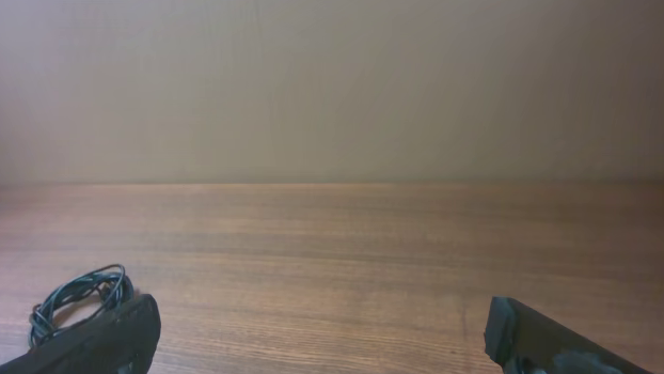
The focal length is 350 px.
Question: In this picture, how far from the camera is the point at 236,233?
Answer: Roughly 20.0 in

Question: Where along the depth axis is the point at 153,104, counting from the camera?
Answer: Roughly 25.4 in

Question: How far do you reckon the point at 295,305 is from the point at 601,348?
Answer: Roughly 12.9 in

